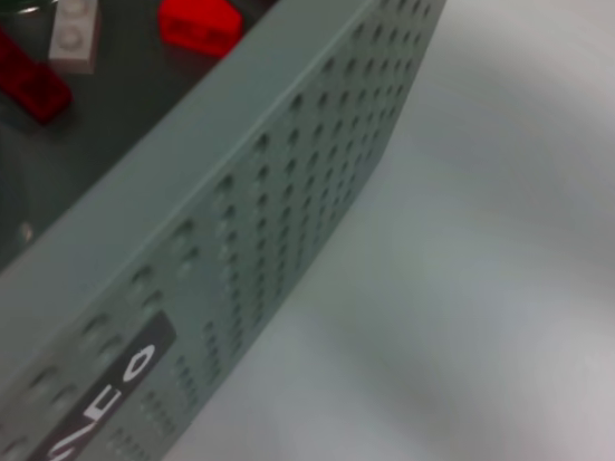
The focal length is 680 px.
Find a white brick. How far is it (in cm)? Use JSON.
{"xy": [75, 27], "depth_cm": 27.4}
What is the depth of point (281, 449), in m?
0.22
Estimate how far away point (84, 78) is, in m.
0.27
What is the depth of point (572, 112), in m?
0.28
